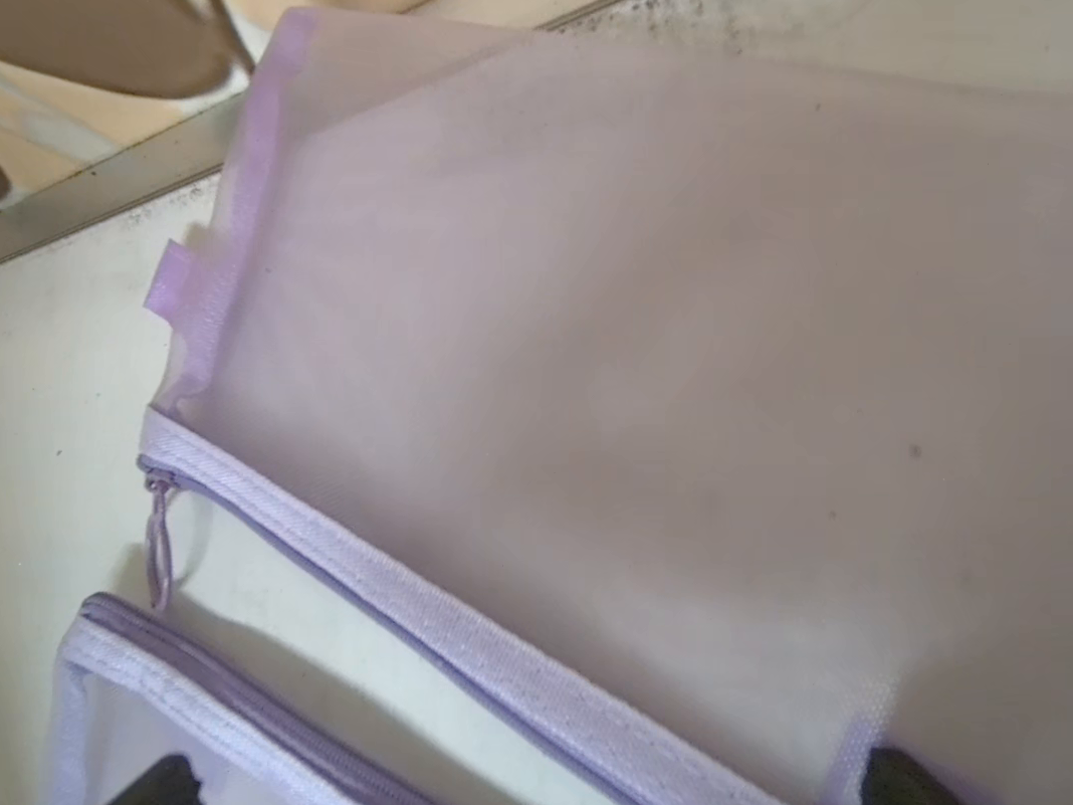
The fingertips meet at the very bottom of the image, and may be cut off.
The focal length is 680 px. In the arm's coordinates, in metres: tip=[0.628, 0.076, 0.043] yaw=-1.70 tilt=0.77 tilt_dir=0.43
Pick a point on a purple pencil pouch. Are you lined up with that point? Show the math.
Purple pencil pouch: pixel (741, 365)
Going straight down, the gripper lands at: (593, 746)
Offset right in the picture ≈ 0.028 m
Offset up in the picture ≈ 0.061 m
Picture right, in the arm's axes = (cos(yaw), sin(yaw)) = (cos(-1.70), sin(-1.70)) = (-0.129, -0.992)
Picture up, in the arm's axes = (-sin(yaw), cos(yaw)) = (0.992, -0.129)
Move = offset right × picture right + offset up × picture up = 0.028 × (-0.129, -0.992) + 0.061 × (0.992, -0.129) = (0.057, -0.036) m
Target = tip + move = (0.628, 0.076) + (0.057, -0.036) = (0.685, 0.040) m
Distance to move = √(0.057² + (-0.036)²) = 0.067 m
Lined up (within 0.02 m)? 0.067 ≥ 0.02, so no
